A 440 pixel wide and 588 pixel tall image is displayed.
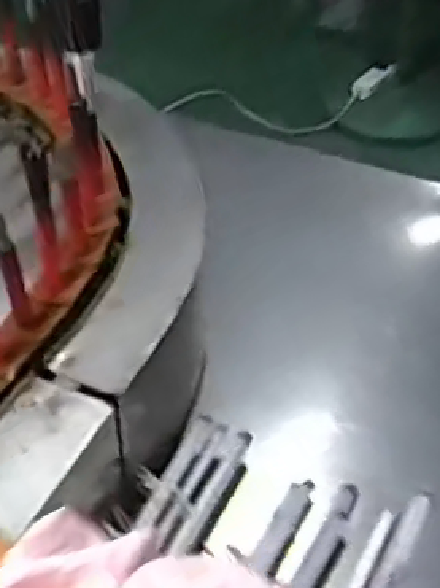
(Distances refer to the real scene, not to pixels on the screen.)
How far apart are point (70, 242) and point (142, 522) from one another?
273 millimetres

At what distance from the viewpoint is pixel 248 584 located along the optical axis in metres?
0.376

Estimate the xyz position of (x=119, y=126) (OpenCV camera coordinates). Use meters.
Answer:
(-0.114, -0.185, 1.036)

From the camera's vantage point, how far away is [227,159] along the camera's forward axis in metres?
1.194

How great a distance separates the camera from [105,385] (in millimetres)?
773

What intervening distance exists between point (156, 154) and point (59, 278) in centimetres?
23.7

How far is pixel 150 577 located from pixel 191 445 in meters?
0.484

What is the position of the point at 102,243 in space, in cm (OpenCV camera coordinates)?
(-11.3, -4.6, 86.1)

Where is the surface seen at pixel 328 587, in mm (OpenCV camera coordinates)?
(103, 277, 826)

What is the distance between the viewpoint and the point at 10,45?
108.4 centimetres

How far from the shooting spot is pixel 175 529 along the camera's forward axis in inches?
32.37

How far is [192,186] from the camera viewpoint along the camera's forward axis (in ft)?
3.220

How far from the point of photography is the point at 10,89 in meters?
1.121

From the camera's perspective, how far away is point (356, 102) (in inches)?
94.99

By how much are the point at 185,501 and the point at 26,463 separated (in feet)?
0.590

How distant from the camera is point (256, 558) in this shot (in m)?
0.841
